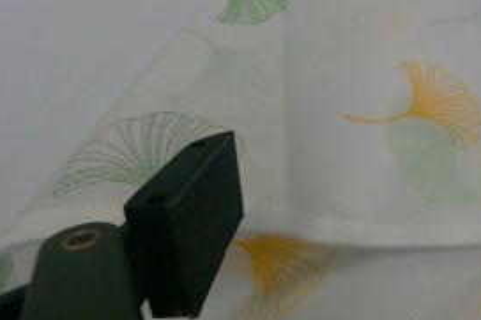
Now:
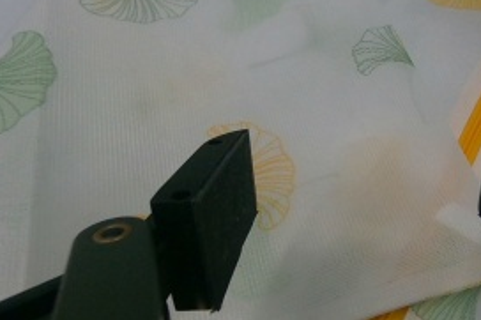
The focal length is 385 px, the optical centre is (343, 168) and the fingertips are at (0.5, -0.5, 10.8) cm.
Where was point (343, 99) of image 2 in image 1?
out of view
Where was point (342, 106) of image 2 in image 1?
out of view
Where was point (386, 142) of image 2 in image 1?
out of view
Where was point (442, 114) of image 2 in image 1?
out of view
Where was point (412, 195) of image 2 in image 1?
out of view
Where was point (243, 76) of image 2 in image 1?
[428, 27]
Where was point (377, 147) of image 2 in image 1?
out of view
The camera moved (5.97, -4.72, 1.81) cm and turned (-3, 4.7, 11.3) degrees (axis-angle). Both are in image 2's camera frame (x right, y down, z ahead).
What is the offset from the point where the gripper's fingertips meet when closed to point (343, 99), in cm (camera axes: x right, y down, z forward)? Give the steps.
In image 1: out of view, so can't triangulate
Depth ≈ 17.6 cm
Right of the camera = (x - centre x) · depth / focal length = (343 - 343) · 17.6 / 385 = 0.0 cm
Down from the camera = (y - centre y) · depth / focal length = (99 - 168) · 17.6 / 385 = -3.2 cm
From the fingertips = (right, down, depth) - fingertips = (0.0, -3.2, 17.6) - (0.5, -0.5, 10.8) = (-0.5, -2.7, 6.8) cm
If I closed now, would that point be between the fingertips? no
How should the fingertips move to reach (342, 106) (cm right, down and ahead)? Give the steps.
In image 1: out of view, so can't triangulate
Depth ≈ 17.3 cm
Right of the camera = (x - centre x) · depth / focal length = (342 - 343) · 17.3 / 385 = 0.0 cm
Down from the camera = (y - centre y) · depth / focal length = (106 - 168) · 17.3 / 385 = -2.8 cm
From the fingertips = (right, down, depth) - fingertips = (0.0, -2.8, 17.3) - (0.5, -0.5, 10.8) = (-0.5, -2.3, 6.5) cm
If I closed now, would that point be between the fingertips? no
